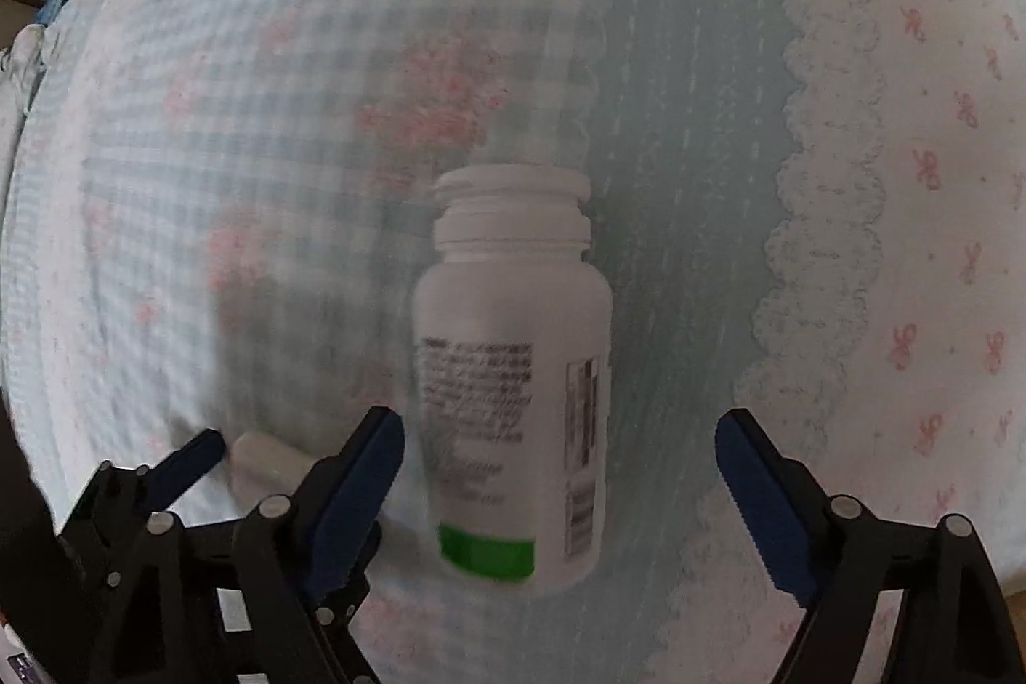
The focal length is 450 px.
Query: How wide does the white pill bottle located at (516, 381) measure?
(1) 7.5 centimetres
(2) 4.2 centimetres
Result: (2)
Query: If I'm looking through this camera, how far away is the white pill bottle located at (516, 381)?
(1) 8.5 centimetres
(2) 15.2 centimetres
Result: (1)
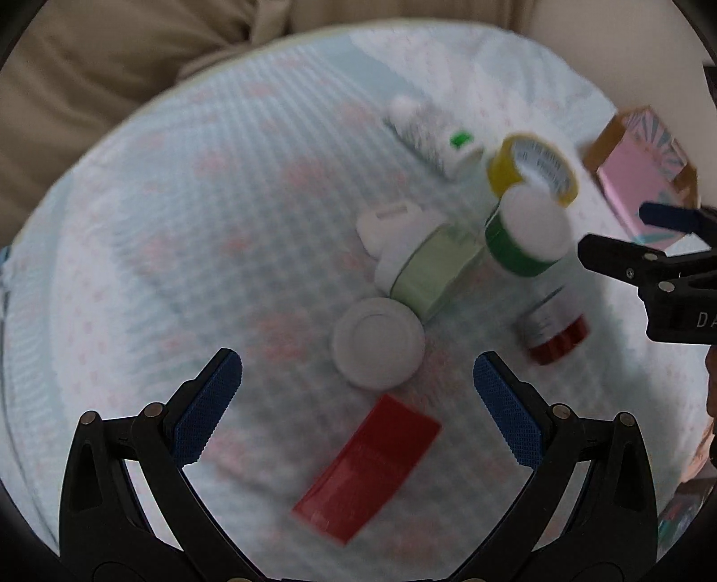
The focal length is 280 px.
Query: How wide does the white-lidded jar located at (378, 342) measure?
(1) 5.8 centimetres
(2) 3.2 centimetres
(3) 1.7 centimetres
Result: (1)
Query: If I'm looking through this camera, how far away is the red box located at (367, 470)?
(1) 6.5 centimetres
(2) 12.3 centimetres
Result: (2)
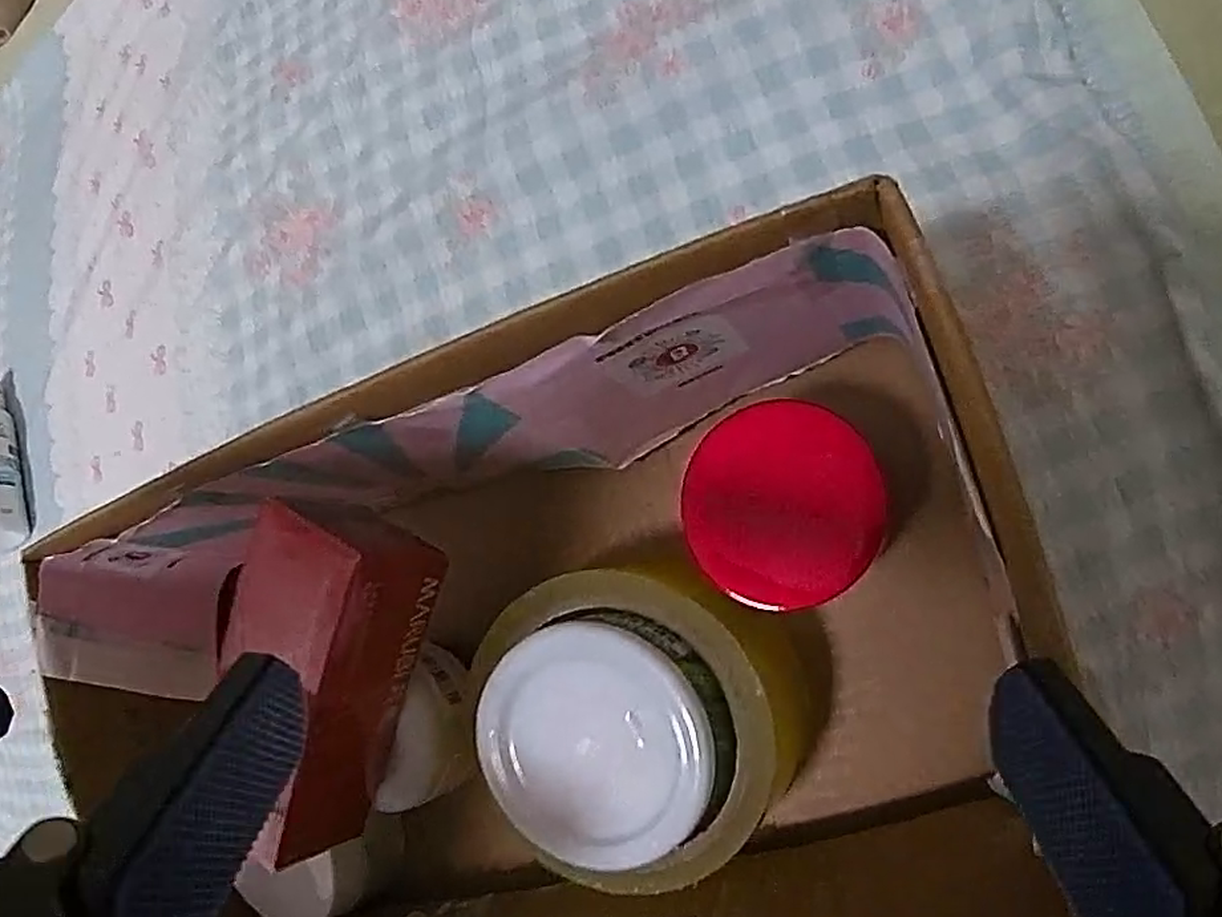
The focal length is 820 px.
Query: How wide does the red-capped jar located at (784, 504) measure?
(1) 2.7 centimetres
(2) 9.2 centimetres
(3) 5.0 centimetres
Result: (3)
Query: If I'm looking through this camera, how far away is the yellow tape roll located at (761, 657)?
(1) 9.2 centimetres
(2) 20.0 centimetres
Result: (2)
